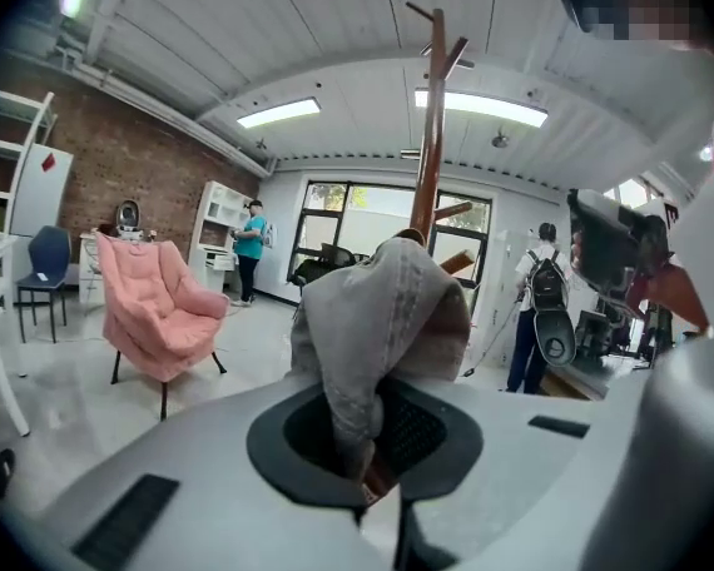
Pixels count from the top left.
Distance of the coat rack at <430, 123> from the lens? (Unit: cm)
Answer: I'd estimate 24.4cm.
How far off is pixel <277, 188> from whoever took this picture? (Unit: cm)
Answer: I'd estimate 356.2cm.
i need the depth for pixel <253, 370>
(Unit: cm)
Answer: 142.3cm or so.
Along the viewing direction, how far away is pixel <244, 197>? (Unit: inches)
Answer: Pixel <244, 197> sits about 124.5in away.
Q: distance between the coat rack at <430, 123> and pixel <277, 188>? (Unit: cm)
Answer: About 418.0cm, straight-line.
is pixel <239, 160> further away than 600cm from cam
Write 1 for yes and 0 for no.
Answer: 0
